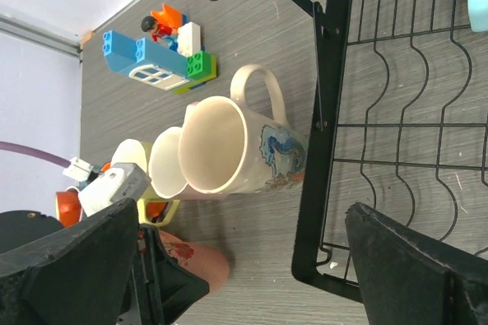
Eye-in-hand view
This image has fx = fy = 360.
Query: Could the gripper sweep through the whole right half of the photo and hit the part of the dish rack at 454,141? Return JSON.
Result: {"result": "yes"}
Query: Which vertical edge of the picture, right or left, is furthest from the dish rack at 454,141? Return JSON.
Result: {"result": "left"}
